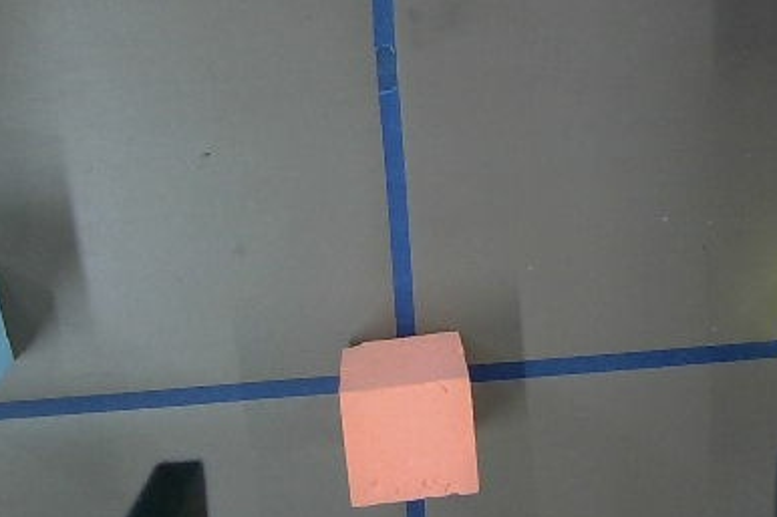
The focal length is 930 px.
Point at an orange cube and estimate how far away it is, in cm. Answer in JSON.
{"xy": [405, 387], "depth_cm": 43.3}
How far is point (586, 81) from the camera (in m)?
0.468
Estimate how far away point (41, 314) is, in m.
0.483
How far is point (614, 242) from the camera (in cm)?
48.5
